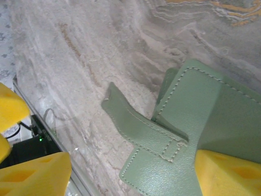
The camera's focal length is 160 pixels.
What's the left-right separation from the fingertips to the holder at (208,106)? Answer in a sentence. In the left-right direction, the holder at (208,106) is displaced from the claw by 3.9cm right.
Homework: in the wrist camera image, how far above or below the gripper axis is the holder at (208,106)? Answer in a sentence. From the hand camera's perspective, the holder at (208,106) is offset from the gripper centerline by 3.3cm up.
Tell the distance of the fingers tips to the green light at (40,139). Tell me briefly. Distance from the fingertips to the green light at (40,139): 33.5cm.
